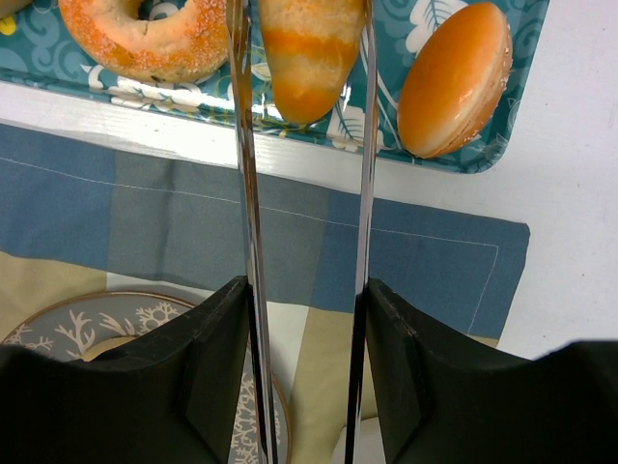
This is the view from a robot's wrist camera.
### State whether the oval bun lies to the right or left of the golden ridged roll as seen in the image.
right

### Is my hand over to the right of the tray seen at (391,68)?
no

